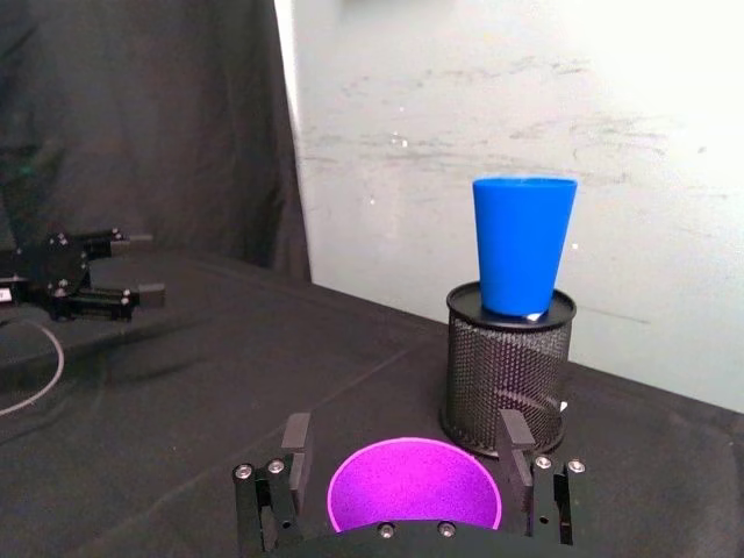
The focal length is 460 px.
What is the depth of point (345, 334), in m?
0.495
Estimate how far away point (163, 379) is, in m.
0.410
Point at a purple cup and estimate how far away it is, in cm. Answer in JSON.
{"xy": [401, 479], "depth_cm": 19.8}
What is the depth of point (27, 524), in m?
0.257
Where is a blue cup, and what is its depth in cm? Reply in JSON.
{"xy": [523, 214], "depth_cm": 26.3}
